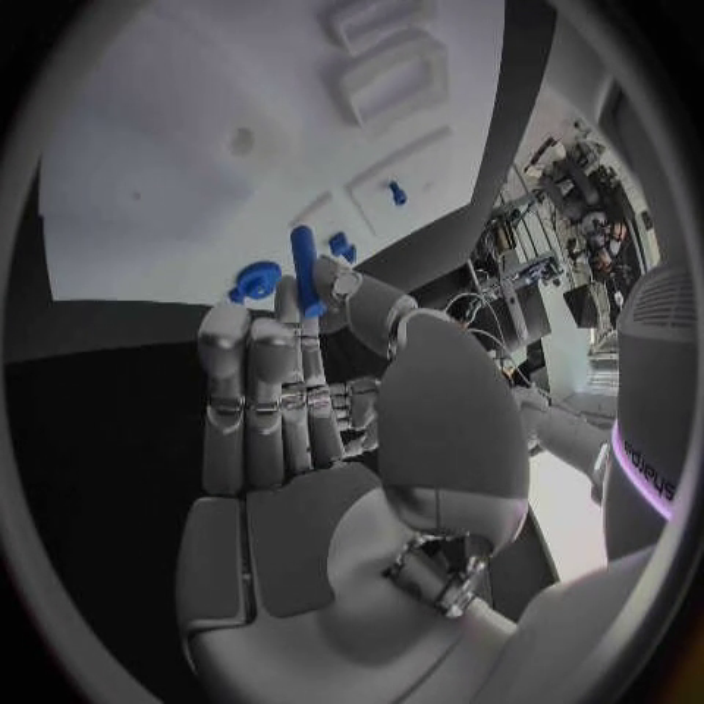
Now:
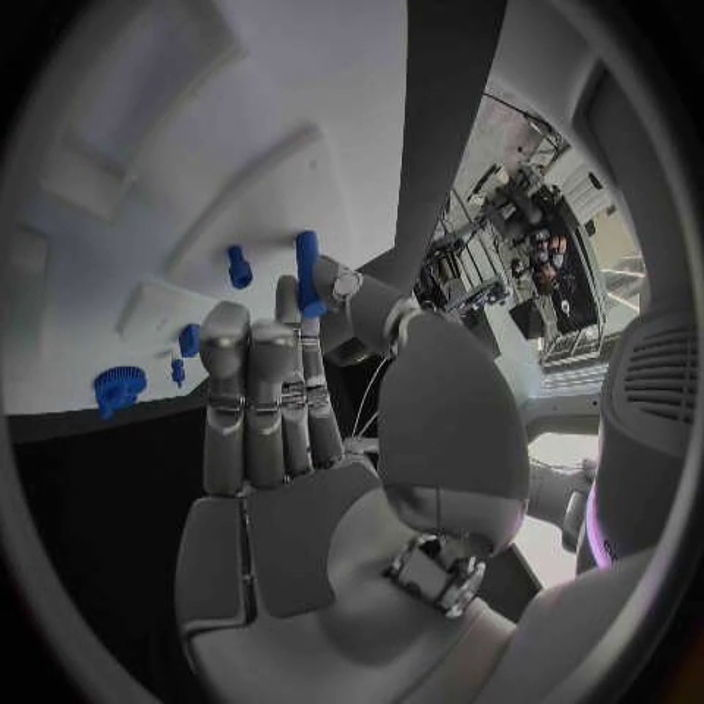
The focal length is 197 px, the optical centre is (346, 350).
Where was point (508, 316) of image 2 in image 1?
[561, 298]
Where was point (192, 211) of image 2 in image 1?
[380, 156]
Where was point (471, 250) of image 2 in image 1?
[527, 222]
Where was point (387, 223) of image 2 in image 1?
[468, 186]
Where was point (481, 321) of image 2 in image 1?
[535, 296]
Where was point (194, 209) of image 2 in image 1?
[382, 154]
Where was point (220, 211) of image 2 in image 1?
[394, 160]
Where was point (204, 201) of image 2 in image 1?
[388, 152]
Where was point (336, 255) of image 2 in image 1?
[434, 203]
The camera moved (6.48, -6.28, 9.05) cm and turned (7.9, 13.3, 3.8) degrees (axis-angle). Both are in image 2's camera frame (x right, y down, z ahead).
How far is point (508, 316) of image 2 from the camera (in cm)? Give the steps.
Same point in image 1: (561, 298)
Lens distortion: too large to triangulate
Depth ≈ 255.0 cm
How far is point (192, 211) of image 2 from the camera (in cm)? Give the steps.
Same point in image 1: (380, 156)
Lens distortion: too large to triangulate
Depth ≈ 7.2 cm
